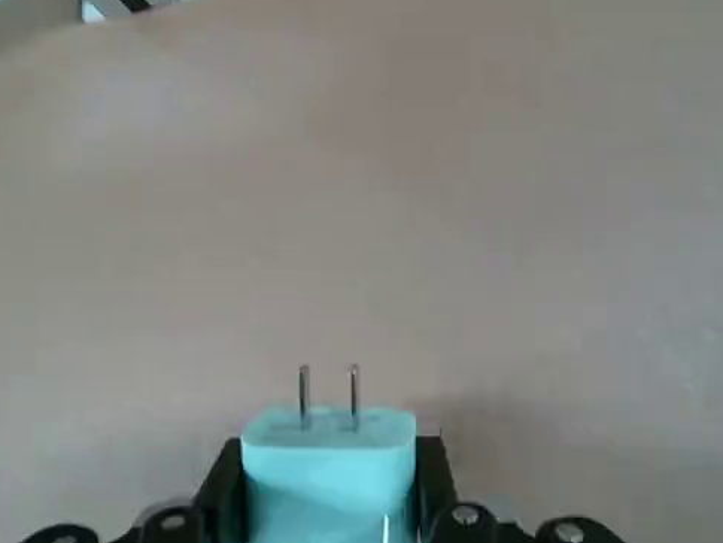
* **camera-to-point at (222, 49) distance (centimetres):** 25.8
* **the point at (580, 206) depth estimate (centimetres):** 20.7
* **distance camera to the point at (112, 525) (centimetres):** 22.1
